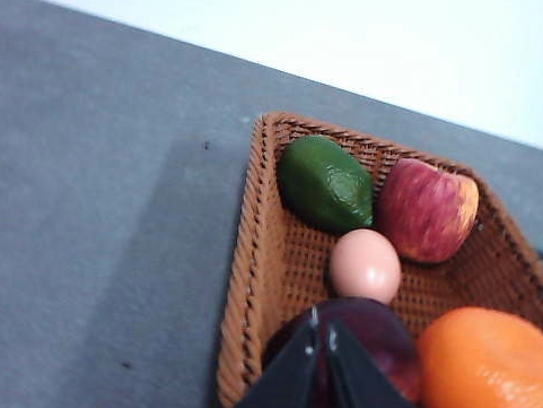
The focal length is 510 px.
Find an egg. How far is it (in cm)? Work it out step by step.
Location: (364, 259)
Edge pixels: (330, 258), (400, 270)
Size in the image = sqrt((400 - 330)^2 + (270 - 258)^2) = 71 px
Real size ≈ 4.3 cm
Distance from the camera = focal length * real size / size in the image = 510 * 4.3 / 71 = 30.9 cm
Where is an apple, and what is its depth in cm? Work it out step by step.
Location: (427, 207)
Edge pixels: (378, 198), (470, 228)
Size in the image = sqrt((470 - 378)^2 + (228 - 198)^2) = 97 px
Real size ≈ 6.8 cm
Distance from the camera = focal length * real size / size in the image = 510 * 6.8 / 97 = 35.8 cm
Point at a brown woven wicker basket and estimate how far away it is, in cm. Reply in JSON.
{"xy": [497, 270], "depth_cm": 35.2}
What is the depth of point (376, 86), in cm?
73.4
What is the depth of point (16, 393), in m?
0.219
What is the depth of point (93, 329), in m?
0.259
